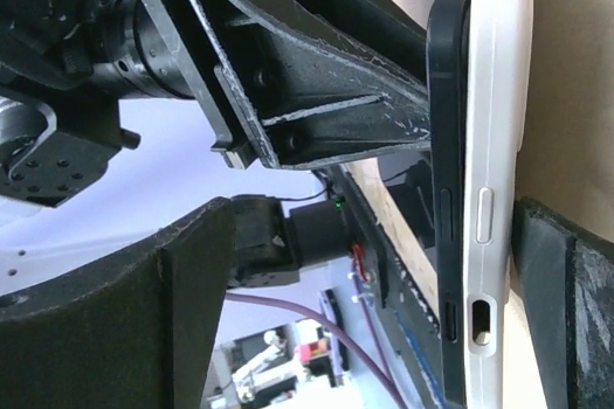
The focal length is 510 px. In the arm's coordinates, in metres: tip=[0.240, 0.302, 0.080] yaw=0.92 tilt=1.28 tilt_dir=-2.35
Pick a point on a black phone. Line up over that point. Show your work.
Black phone: pixel (449, 11)
Going straight down, the gripper lands at: (570, 160)
Error right in the image ≈ -0.012 m
Error up in the image ≈ 0.054 m
Image right, in the arm's axes = (cos(yaw), sin(yaw)) = (cos(0.92), sin(0.92)) = (0.606, 0.796)
Image up, in the arm's axes = (-sin(yaw), cos(yaw)) = (-0.796, 0.606)
Move = error right * image right + error up * image up = -0.012 * (0.606, 0.796) + 0.054 * (-0.796, 0.606) = (-0.050, 0.023) m
Target = tip + move = (0.240, 0.302) + (-0.050, 0.023) = (0.190, 0.325) m
Distance to move = sqrt((-0.050)^2 + 0.023^2) = 0.055 m
Lined up before moving (within 0.02 m)? 0.055 >= 0.02, so no
